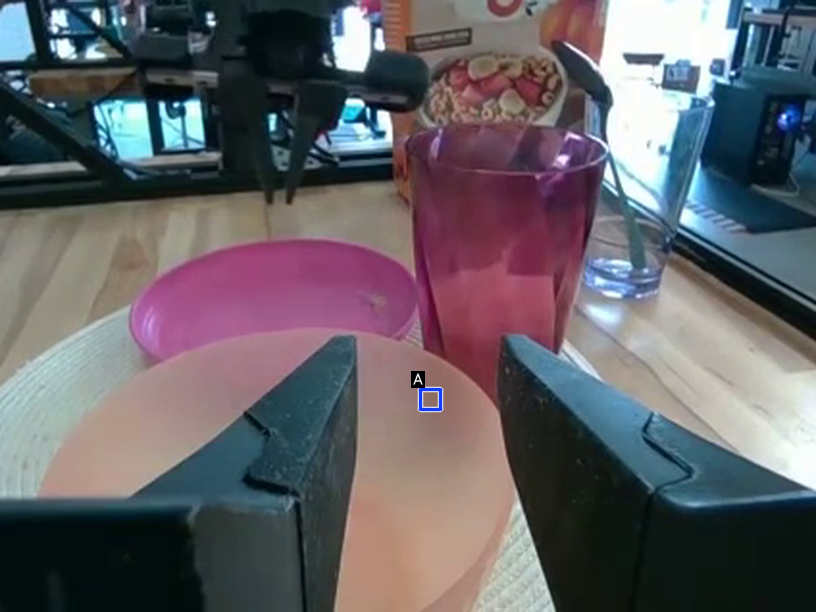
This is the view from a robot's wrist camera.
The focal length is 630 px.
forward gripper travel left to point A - 14.4 cm
